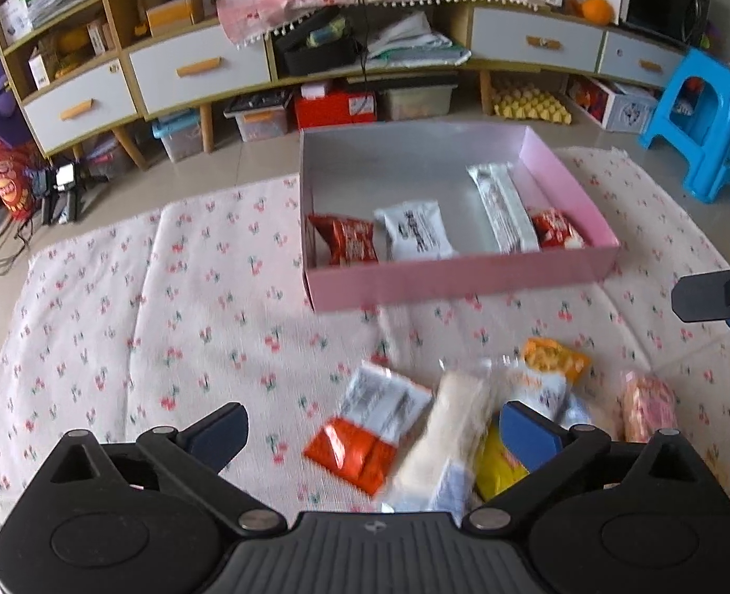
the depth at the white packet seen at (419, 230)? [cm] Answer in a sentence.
From the lens, the white packet seen at (419, 230) is about 30.3 centimeters away.
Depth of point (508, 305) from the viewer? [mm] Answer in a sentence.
Looking through the camera, point (508, 305) is about 286 millimeters away.
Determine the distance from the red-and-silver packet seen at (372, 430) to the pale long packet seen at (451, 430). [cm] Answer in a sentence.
The red-and-silver packet seen at (372, 430) and the pale long packet seen at (451, 430) are 4.5 centimeters apart.
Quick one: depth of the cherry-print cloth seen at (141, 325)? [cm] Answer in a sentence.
The cherry-print cloth seen at (141, 325) has a depth from the camera of 28.4 centimeters.
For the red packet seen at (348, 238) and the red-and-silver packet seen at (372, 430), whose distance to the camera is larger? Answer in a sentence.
Of the red packet seen at (348, 238) and the red-and-silver packet seen at (372, 430), the more distant from the viewpoint is the red packet.
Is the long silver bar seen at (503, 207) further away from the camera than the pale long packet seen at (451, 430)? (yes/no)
yes
